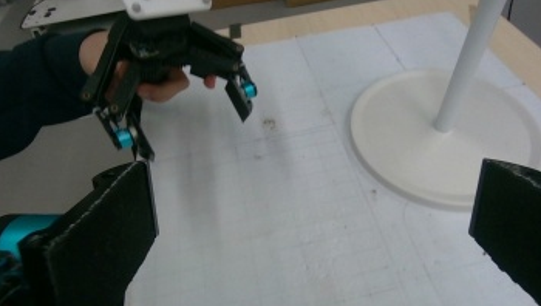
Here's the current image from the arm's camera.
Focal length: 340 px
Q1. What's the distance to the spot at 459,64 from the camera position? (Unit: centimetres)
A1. roughly 31.7 centimetres

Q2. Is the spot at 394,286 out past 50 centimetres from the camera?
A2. no

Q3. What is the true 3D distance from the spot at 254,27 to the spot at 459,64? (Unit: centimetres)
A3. roughly 38.2 centimetres

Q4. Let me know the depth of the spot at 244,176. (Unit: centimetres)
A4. roughly 37.9 centimetres

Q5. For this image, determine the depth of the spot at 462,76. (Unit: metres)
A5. roughly 0.320 metres

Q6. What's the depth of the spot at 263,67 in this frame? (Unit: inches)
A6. roughly 19.6 inches

